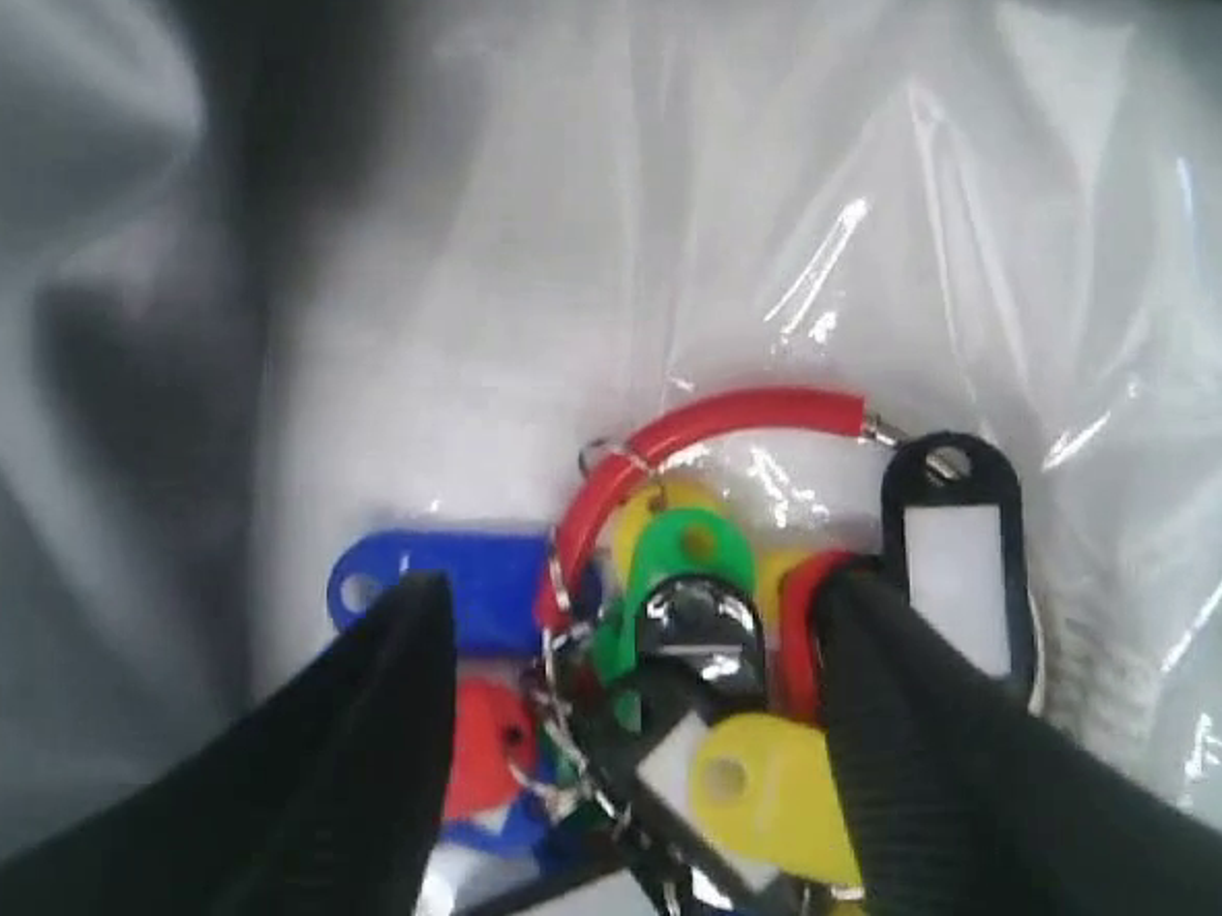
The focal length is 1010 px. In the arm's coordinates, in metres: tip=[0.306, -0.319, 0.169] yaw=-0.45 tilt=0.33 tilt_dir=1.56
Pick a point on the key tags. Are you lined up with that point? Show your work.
Key tags: pixel (693, 588)
Where the gripper would land: (678, 551)
Gap right in the picture ≈ 0.003 m
Gap up in the picture ≈ -0.005 m
Picture right, in the arm's axes = (cos(yaw), sin(yaw)) = (cos(-0.45), sin(-0.45)) = (0.900, -0.435)
Picture up, in the arm's axes = (-sin(yaw), cos(yaw)) = (0.435, 0.900)
Move = gap right × picture right + gap up × picture up = 0.003 × (0.900, -0.435) + (-0.005) × (0.435, 0.900) = (0.001, -0.006) m
Goal = tip + move = (0.306, -0.319) + (0.001, -0.006) = (0.307, -0.325) m
Distance to move = √(0.001² + (-0.006)²) = 0.006 m
Lined up (within 0.02 m)? 0.006 < 0.02, so yes
